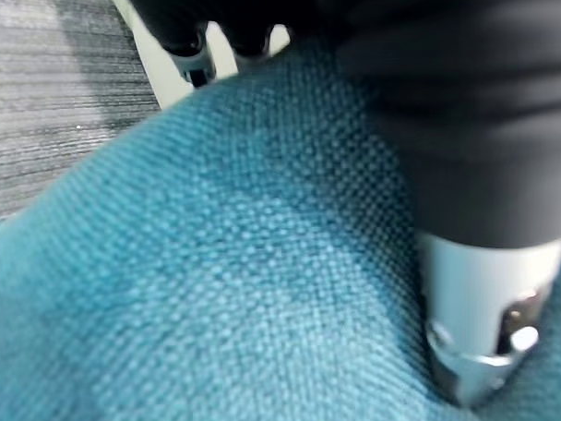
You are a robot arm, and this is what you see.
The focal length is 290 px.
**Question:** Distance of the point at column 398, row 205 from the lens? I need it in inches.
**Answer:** 2.5 inches.

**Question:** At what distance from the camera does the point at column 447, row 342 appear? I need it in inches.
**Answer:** 2.5 inches.

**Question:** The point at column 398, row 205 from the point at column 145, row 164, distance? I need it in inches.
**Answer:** 2.1 inches.

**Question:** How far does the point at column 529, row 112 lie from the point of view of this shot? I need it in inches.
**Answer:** 1.7 inches.

